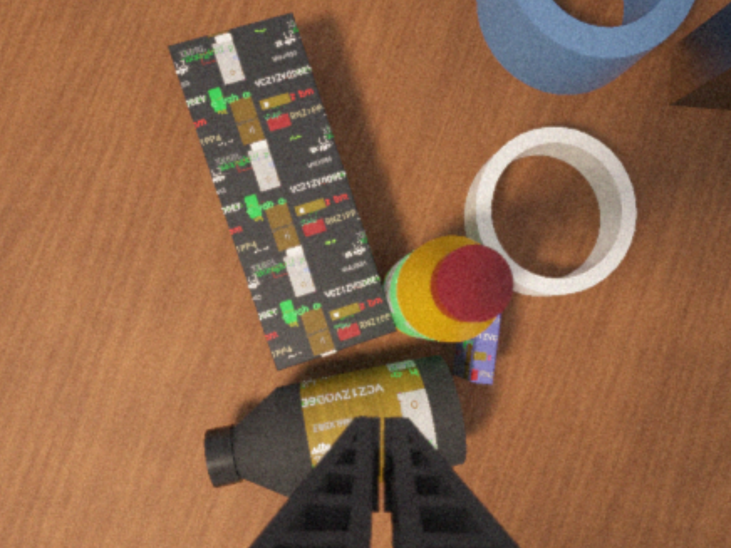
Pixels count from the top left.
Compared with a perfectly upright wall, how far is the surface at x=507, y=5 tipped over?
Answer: 0 deg.
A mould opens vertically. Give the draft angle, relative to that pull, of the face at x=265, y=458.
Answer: 56 deg.
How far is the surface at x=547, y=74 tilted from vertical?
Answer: 0 deg.
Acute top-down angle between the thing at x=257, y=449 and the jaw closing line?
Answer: 12 deg.
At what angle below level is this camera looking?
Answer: 83 deg.
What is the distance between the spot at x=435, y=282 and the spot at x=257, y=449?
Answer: 12 centimetres.
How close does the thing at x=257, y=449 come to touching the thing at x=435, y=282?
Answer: 1 centimetre.
